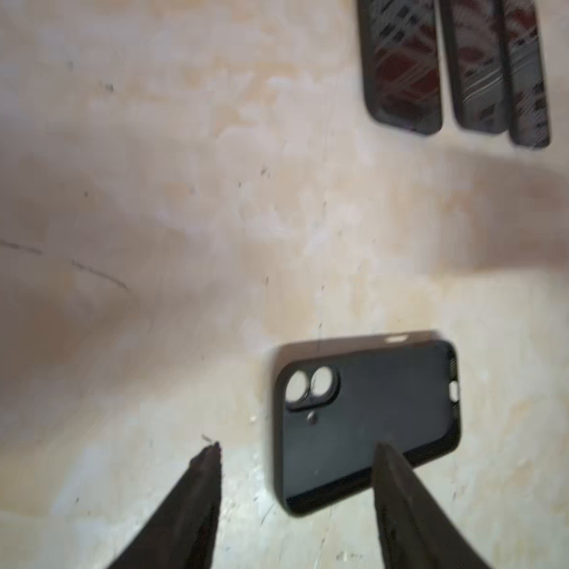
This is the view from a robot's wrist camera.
Operator: Give me the fingertip distance to the black phone case at (388,399). Measure in cm. Round it. Answer in a sentence.
Robot: The Euclidean distance from the gripper fingertips to the black phone case at (388,399) is 13cm.
